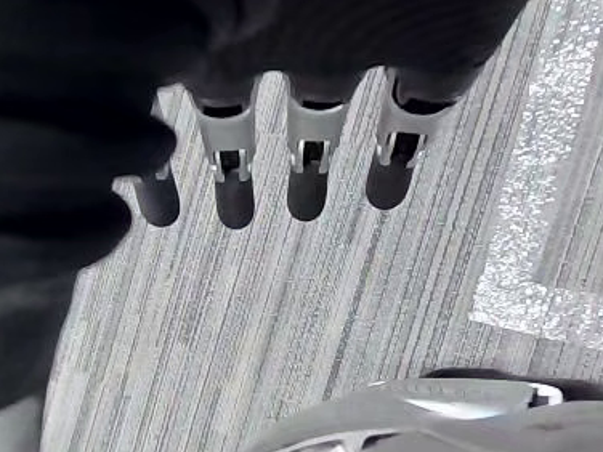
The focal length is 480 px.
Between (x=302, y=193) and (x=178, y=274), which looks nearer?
(x=302, y=193)

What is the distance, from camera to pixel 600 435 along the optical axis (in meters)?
0.16

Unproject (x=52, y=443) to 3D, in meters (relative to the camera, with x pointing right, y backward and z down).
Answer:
(-0.430, -0.750, 0.375)

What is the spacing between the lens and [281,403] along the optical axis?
0.61 meters

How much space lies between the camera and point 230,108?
13.9 cm

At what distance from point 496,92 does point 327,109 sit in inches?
20.16

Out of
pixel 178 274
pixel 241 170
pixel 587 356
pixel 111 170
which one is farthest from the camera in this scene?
pixel 178 274

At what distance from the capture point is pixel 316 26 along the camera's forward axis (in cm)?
8.5

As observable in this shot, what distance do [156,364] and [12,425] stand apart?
694 mm

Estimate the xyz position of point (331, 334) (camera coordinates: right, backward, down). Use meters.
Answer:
(0.037, -0.604, 0.135)

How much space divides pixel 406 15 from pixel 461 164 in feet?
1.76

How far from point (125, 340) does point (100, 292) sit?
0.10 meters

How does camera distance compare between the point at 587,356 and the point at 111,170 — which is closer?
the point at 111,170

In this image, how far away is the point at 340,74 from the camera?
0.331 ft

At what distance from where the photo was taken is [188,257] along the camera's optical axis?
71.8 cm

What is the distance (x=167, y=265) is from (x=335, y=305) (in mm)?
280

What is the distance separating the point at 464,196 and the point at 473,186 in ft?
0.04

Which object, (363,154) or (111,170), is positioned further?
(363,154)

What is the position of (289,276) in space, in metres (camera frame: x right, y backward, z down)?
(-0.016, -0.643, 0.067)

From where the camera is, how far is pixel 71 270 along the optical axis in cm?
5.6

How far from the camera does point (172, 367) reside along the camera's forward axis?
68.7cm

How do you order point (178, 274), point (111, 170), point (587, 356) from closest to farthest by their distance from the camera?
point (111, 170) < point (587, 356) < point (178, 274)

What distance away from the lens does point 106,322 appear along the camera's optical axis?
75.9cm
